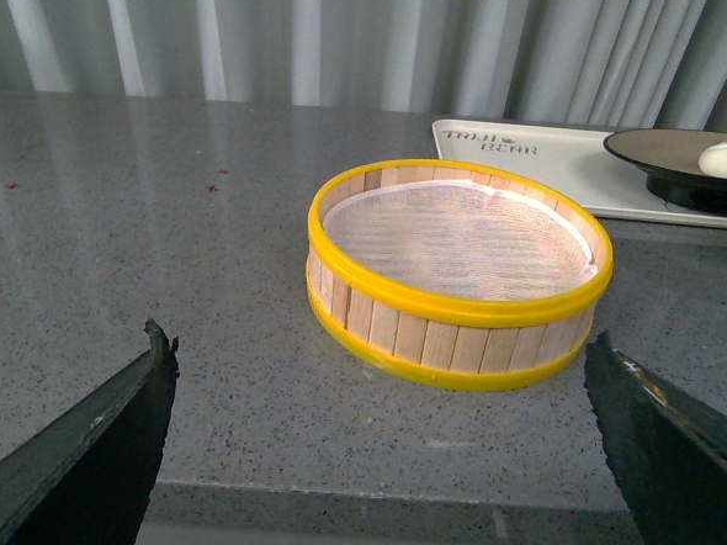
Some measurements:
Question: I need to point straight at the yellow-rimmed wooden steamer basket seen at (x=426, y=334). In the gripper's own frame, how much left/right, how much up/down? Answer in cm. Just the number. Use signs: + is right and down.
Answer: 4.6, 11.1

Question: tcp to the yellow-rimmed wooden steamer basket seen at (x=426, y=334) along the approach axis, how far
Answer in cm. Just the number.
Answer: 14.6

